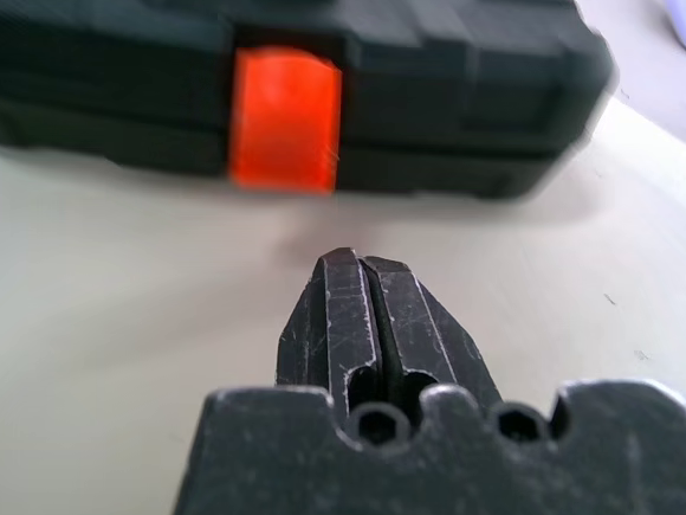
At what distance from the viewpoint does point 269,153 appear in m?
0.133

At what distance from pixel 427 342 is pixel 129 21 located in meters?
0.123

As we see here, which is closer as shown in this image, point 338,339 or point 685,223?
point 338,339

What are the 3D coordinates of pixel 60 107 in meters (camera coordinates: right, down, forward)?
(-0.089, -0.047, 0.142)

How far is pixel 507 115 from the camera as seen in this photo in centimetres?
15.7

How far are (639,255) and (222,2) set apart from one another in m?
0.186

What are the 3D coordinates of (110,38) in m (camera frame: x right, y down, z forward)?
(-0.066, -0.062, 0.128)

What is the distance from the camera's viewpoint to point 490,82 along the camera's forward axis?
0.148m

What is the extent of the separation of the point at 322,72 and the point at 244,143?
0.100 ft

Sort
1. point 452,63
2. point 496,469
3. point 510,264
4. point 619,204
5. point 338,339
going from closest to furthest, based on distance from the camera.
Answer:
point 496,469 → point 338,339 → point 452,63 → point 510,264 → point 619,204

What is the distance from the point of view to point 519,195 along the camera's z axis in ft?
0.630

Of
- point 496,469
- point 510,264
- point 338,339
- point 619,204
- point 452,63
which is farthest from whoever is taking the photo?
point 619,204

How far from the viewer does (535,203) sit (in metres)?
0.203

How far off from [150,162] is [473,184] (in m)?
0.119

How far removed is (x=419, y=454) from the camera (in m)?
0.049

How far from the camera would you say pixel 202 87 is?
138 millimetres

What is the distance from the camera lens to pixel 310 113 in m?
0.132

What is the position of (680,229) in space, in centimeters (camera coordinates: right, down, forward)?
(15.3, -1.3, 21.5)

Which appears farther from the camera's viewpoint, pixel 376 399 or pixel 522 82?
pixel 522 82

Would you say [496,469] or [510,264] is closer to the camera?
[496,469]

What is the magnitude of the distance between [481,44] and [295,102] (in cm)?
6.6

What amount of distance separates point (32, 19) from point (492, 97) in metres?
0.138

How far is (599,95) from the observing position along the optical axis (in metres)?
0.161
